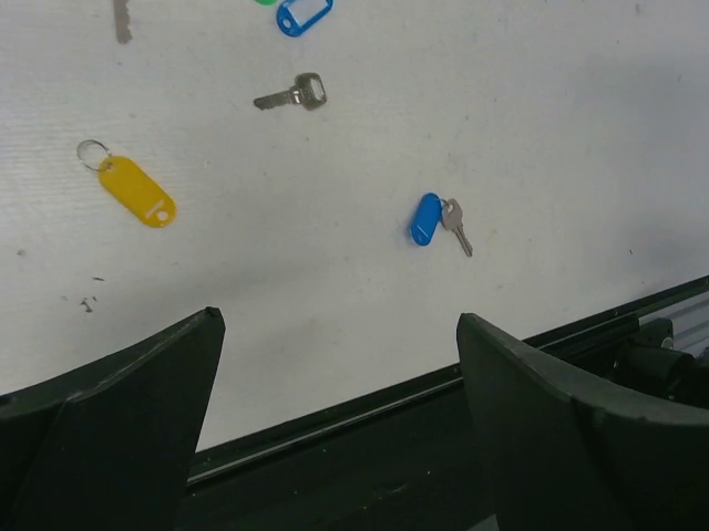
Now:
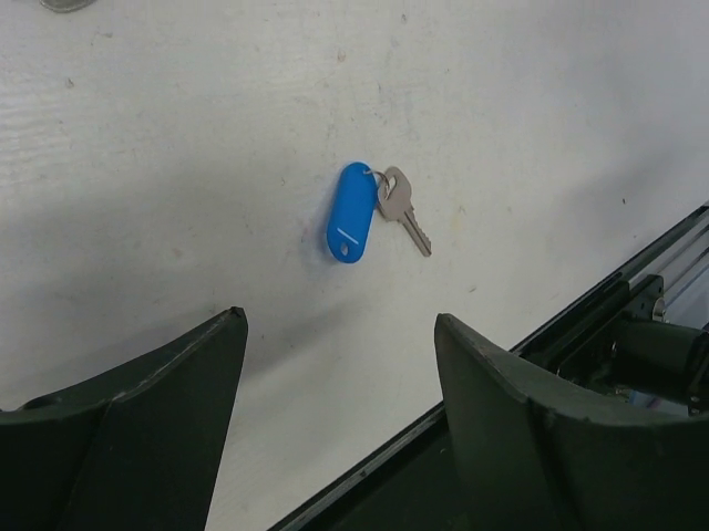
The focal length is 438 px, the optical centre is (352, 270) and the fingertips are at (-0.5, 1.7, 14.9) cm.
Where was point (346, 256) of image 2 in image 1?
[420, 241]
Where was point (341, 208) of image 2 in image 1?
[420, 215]
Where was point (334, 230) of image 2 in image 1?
[415, 226]
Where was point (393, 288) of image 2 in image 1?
[446, 270]
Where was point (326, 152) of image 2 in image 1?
[415, 185]
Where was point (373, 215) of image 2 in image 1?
[438, 224]
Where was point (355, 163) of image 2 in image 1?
[430, 193]
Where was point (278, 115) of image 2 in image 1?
[392, 163]
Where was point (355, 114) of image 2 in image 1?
[433, 167]
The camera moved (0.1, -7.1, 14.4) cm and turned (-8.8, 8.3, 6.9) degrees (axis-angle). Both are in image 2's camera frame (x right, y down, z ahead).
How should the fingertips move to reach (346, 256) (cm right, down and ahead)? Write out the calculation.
In image 1: (420, 241)
Lens distortion: small
Without the rotation = (420, 241) rotated by (8.8, -8.3, -6.9) degrees = (349, 169)
Disparity in y = 169 - 256 = -87 px
Pixels from centre = 169 - 270 = -101 px
Depth = (focal length * move down - pixels from centre * move ahead) / disparity = (438 * (-7.1) - (-101) * 14.4) / (-87) = (-3109.8 - (-1454.4)) / (-87) = -1655.4 / (-87) = 19.0 cm
Right of the camera = (x - centre x) * depth / focal length = (346 - 352) * 19.0 / 438 = -0.3 cm
Down from the camera = (y - centre y) * depth / focal length = (256 - 270) * 19.0 / 438 = -0.6 cm
Offset = (right, down, depth) - fingertips = (-0.3, -0.6, 19.0) - (-0.5, 1.7, 14.9) = (0.2, -2.3, 4.1) cm
Between the fingers? no
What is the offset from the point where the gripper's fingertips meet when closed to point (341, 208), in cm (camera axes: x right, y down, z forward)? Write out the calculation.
In image 1: (420, 215)
Lens distortion: small
Without the rotation = (420, 215) rotated by (8.8, -8.3, -6.9) degrees = (346, 142)
Disparity in y = 142 - 208 = -66 px
Pixels from centre = 142 - 270 = -128 px
Depth = (focal length * move down - pixels from centre * move ahead) / disparity = (438 * (-7.1) - (-128) * 14.4) / (-66) = (-3109.8 - (-1843.2)) / (-66) = -1266.6 / (-66) = 19.2 cm
Right of the camera = (x - centre x) * depth / focal length = (341 - 352) * 19.2 / 438 = -0.5 cm
Down from the camera = (y - centre y) * depth / focal length = (208 - 270) * 19.2 / 438 = -2.7 cm
Offset = (right, down, depth) - fingertips = (-0.5, -2.7, 19.2) - (-0.5, 1.7, 14.9) = (0.0, -4.4, 4.3) cm
Between the fingers? no
